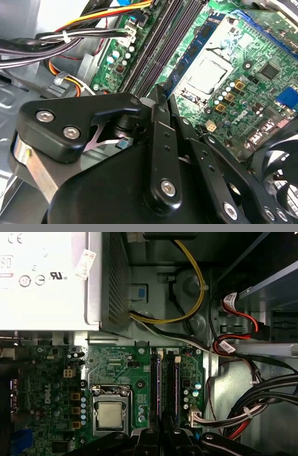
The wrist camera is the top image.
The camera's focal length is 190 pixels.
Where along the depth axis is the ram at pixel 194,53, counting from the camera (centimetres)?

15.3 cm

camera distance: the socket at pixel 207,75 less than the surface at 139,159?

No

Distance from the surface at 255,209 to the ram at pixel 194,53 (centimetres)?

11.7 cm

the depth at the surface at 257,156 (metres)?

0.225 m

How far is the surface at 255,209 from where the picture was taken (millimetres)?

83 mm

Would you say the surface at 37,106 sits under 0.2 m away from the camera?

Yes

